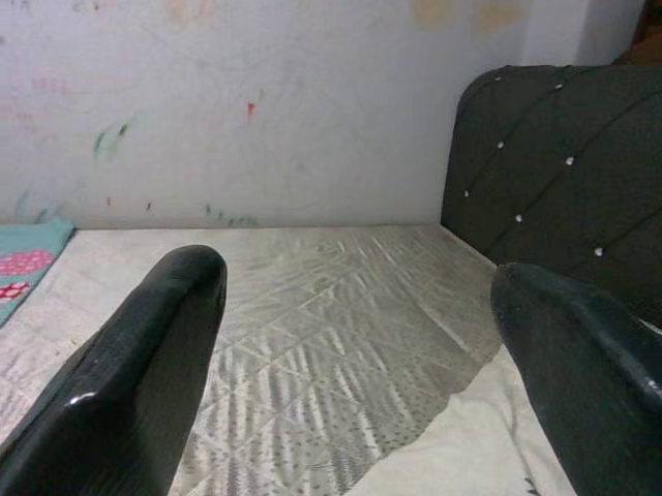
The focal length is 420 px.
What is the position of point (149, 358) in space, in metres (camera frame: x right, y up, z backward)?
(-0.028, -0.017, -0.063)

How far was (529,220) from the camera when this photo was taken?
43.68 inches

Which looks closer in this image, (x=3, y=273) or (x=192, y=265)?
(x=192, y=265)

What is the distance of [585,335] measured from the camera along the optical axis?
0.229ft

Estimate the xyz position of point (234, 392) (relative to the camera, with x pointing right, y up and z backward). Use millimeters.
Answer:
(-168, -241, -688)

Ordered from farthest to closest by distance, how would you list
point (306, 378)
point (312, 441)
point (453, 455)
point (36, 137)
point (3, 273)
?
1. point (36, 137)
2. point (3, 273)
3. point (306, 378)
4. point (312, 441)
5. point (453, 455)

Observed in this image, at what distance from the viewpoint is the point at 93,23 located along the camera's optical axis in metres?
1.128

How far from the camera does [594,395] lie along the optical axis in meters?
0.068

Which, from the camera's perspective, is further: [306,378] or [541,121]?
[541,121]

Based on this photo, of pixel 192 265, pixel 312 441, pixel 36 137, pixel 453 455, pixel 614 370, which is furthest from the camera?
pixel 36 137

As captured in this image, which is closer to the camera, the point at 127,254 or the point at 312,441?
the point at 312,441

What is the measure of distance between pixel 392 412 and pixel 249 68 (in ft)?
3.430

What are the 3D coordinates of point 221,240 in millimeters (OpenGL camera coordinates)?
(-349, 16, -1280)

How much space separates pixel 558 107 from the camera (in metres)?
1.017

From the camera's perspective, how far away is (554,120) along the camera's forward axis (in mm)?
1019

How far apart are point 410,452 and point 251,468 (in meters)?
0.214

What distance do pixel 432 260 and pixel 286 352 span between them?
61.1 centimetres

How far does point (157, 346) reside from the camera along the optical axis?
0.213 feet

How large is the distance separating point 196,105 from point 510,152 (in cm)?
92.3

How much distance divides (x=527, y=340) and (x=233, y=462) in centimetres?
57.8

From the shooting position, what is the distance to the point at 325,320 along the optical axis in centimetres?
91.2

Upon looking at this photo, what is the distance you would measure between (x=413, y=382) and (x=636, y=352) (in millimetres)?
722

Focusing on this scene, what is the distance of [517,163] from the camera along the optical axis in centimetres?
114.2
